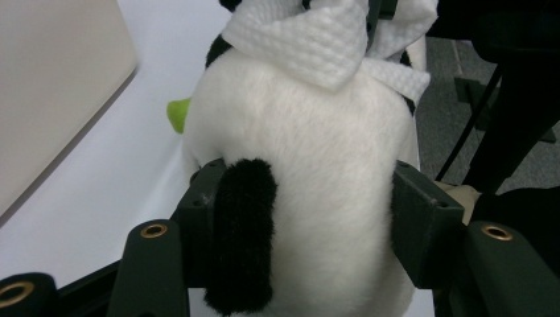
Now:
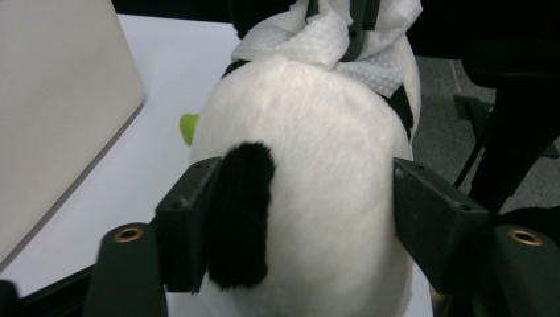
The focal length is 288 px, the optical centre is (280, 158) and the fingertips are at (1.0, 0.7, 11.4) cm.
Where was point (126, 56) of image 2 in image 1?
[116, 19]
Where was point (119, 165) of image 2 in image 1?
[111, 135]
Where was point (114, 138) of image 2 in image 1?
[105, 106]
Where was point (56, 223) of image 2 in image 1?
[46, 192]
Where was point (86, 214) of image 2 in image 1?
[77, 184]
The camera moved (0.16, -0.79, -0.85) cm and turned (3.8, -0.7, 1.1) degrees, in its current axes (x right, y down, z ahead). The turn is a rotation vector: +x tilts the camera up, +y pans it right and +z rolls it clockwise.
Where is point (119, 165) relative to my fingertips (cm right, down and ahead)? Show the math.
Same point in image 1: (111, 135)
Lens distortion: small
Without the rotation = (111, 135) rotated by (-3.8, 0.7, -1.1) degrees = (116, 157)
Disparity in y = 157 - 165 = -8 px, too small to triangulate
Depth ~ 27.0 cm
Right of the camera = (x - centre x) * depth / focal length = (119 - 280) * 27.0 / 288 = -15.1 cm
Down from the camera = (y - centre y) * depth / focal length = (165 - 158) * 27.0 / 288 = 0.7 cm
Offset = (right, down, depth) - fingertips = (-15.1, 0.7, 27.0) - (1.0, 0.7, 11.4) = (-16.1, 0.0, 15.6) cm
Between the fingers? no
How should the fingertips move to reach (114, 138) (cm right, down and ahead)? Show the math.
Same point in image 1: (105, 106)
Lens distortion: small
Without the rotation = (105, 106) rotated by (-3.8, 0.7, -1.1) degrees = (111, 129)
Disparity in y = 129 - 138 = -9 px, too small to triangulate
Depth ~ 29.3 cm
Right of the camera ~ -17.1 cm
Down from the camera ~ -2.1 cm
Offset = (right, down, depth) - fingertips = (-17.1, -2.1, 29.3) - (1.0, 0.7, 11.4) = (-18.1, -2.8, 17.9) cm
Between the fingers? no
